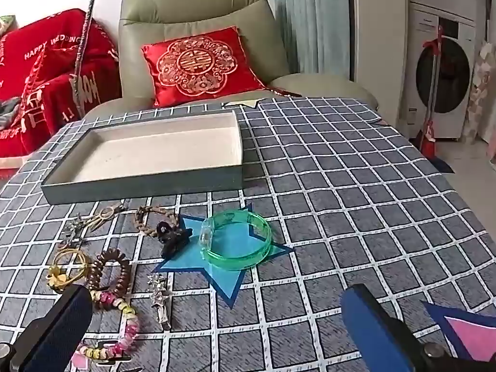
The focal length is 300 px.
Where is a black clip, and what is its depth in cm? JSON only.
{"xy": [174, 238], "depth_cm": 29.6}
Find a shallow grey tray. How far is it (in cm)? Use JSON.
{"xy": [192, 154], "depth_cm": 46.5}
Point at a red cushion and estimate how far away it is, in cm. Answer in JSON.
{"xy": [205, 67], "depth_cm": 103.9}
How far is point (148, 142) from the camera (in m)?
0.521
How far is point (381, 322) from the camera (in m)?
0.074
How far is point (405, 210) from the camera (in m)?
0.308
